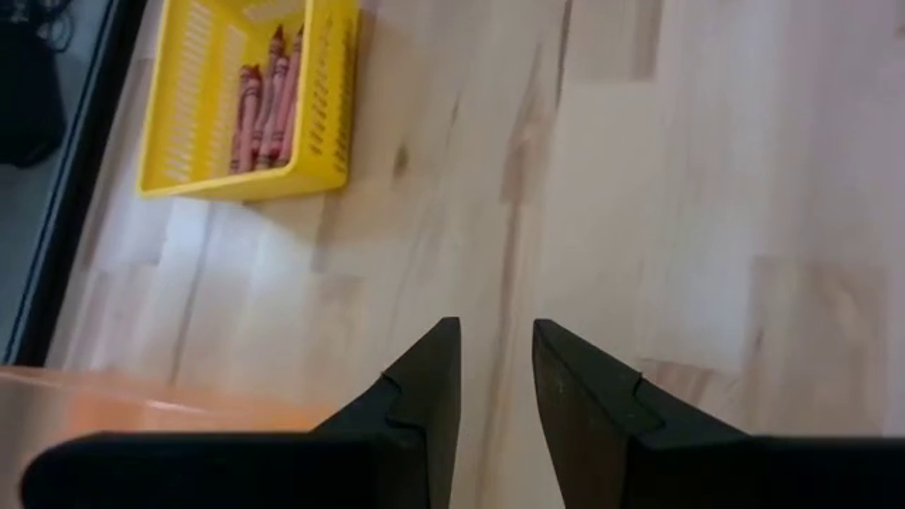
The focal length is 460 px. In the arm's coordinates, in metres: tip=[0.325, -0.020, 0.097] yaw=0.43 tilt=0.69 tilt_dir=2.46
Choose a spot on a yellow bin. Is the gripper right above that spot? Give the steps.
Yellow bin: at (215, 30)
Where the gripper would land: (561, 357)
Gap right in the image ≈ -0.205 m
Gap up in the image ≈ 0.210 m
Image right, in the arm's axes = (cos(yaw), sin(yaw)) = (cos(0.43), sin(0.43)) = (0.909, 0.417)
Image up, in the arm's axes = (-sin(yaw), cos(yaw)) = (-0.417, 0.909)
Move = gap right × image right + gap up × image up = -0.205 × (0.909, 0.417) + 0.210 × (-0.417, 0.909) = (-0.274, 0.105) m
New position = tip + move = (0.325, -0.020) + (-0.274, 0.105) = (0.051, 0.085) m
Length of the move = √((-0.274)² + 0.105²) = 0.293 m
Lined up (within 0.02 m)? 0.293 ≥ 0.02, so no
